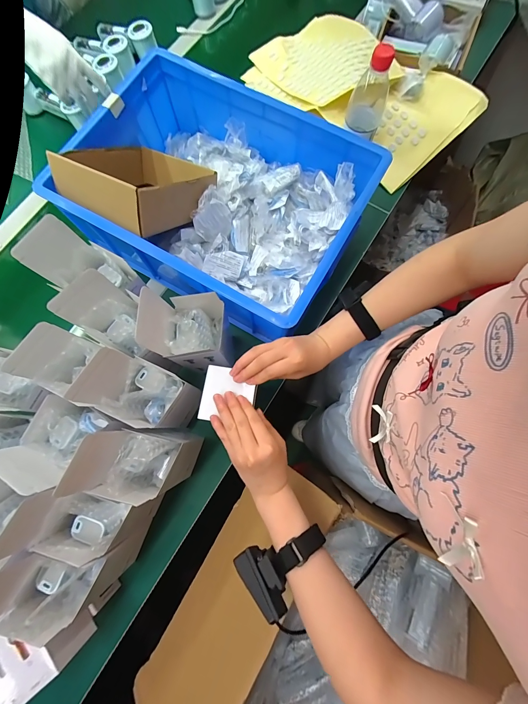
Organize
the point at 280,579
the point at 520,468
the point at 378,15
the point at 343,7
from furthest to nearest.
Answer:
the point at 343,7
the point at 378,15
the point at 280,579
the point at 520,468

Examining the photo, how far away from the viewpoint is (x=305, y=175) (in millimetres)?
561

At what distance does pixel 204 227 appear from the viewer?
533 mm

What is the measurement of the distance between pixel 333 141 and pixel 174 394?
1.583ft

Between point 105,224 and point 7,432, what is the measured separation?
32.0 cm

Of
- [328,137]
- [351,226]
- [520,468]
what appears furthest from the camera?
[328,137]

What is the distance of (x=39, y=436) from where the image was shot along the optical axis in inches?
14.48

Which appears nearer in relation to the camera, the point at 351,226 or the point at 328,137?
the point at 351,226

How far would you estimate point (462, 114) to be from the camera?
0.59m

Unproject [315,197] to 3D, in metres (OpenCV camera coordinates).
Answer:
(0.092, -0.275, 0.520)

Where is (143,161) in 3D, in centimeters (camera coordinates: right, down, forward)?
(-24.0, -38.1, 58.5)

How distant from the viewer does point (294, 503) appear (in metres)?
0.36

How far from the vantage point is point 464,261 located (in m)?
0.32

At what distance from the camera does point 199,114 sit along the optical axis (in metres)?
0.58

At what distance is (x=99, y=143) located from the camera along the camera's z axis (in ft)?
1.67

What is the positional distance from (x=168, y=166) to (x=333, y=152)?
0.31 m

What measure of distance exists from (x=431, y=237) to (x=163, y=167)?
3.534 ft

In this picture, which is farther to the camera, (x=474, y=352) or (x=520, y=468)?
(x=474, y=352)

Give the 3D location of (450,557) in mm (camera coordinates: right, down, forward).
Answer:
(119, 131, 187)

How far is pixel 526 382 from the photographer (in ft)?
0.57

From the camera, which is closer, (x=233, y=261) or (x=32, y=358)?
(x=32, y=358)

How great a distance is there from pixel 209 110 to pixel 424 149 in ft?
1.45

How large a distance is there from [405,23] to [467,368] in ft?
2.85
